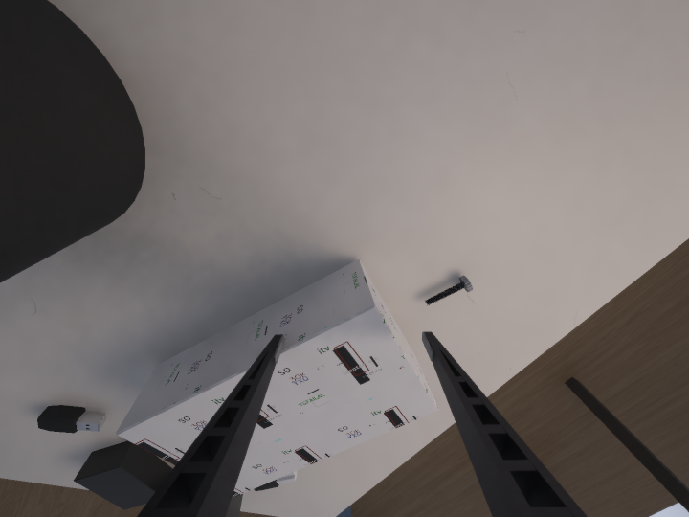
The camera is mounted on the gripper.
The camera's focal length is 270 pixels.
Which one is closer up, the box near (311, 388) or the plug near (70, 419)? box
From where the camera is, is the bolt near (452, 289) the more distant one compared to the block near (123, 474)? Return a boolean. False
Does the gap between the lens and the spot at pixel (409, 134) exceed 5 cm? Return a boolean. True
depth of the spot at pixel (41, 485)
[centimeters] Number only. 128.1
